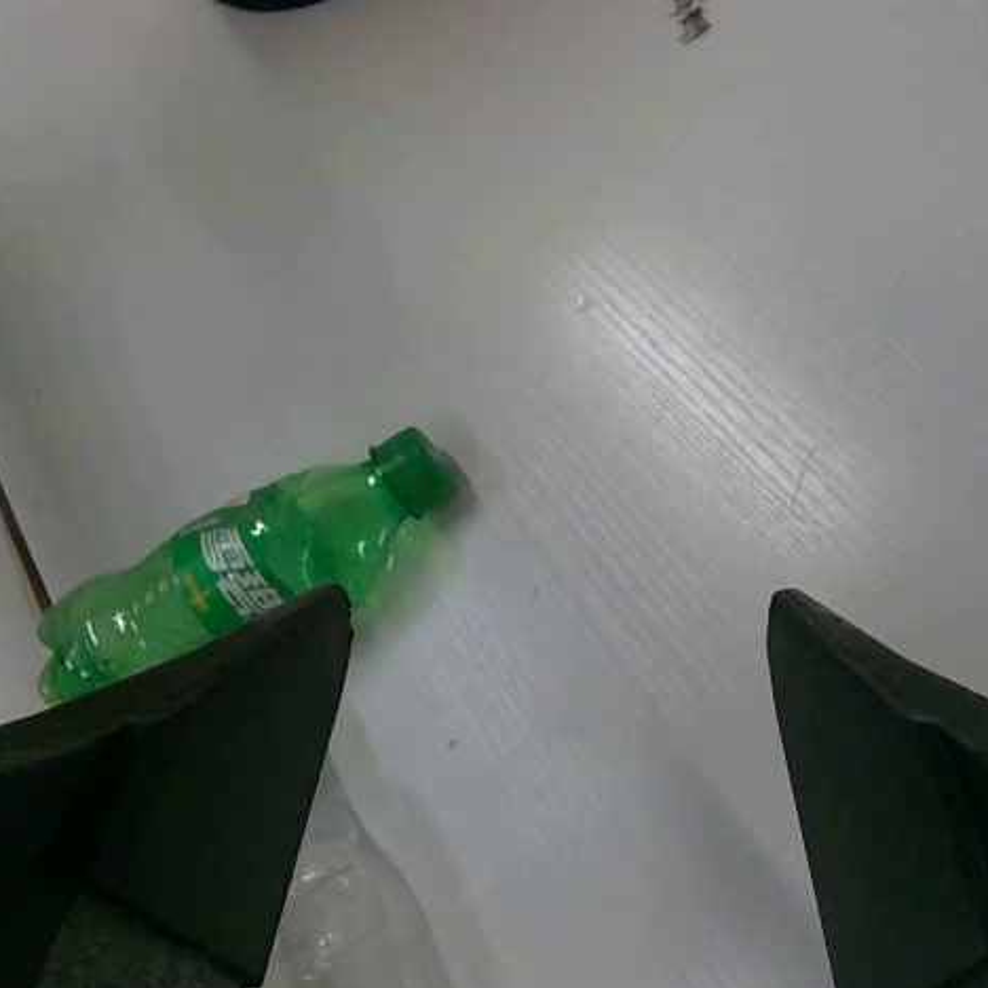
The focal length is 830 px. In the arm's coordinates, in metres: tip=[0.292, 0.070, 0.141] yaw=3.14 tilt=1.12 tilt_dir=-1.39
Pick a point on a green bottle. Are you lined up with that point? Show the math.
Green bottle: at (321, 526)
Spot straight below the gripper: (713, 642)
Offset right in the image ≈ -0.129 m
Offset up in the image ≈ 0.040 m
Image right, in the arm's axes = (cos(yaw), sin(yaw)) = (cos(3.14), sin(3.14)) = (-1.000, 0.002)
Image up, in the arm's axes = (-sin(yaw), cos(yaw)) = (-0.002, -1.000)
Move = offset right * image right + offset up * image up = -0.129 * (-1.000, 0.002) + 0.040 * (-0.002, -1.000) = (0.129, -0.040) m
New position = tip + move = (0.292, 0.070) + (0.129, -0.040) = (0.421, 0.030) m
Length of the move = sqrt(0.129^2 + (-0.040)^2) = 0.135 m
Lined up (within 0.02 m)? 0.135 >= 0.02, so no
